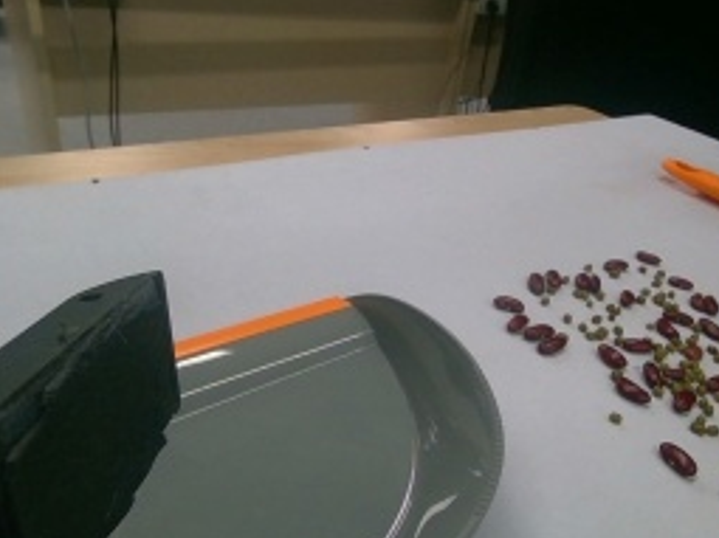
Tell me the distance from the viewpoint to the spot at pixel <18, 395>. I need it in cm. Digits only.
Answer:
6.1
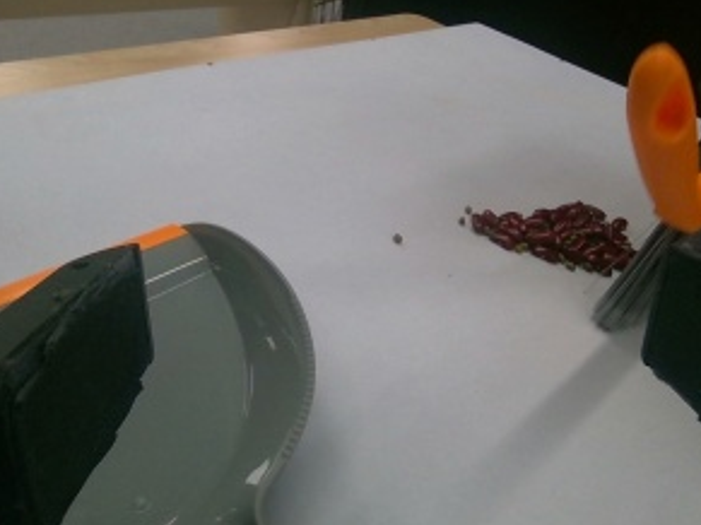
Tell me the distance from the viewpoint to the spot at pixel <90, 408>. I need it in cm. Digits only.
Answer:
7.4
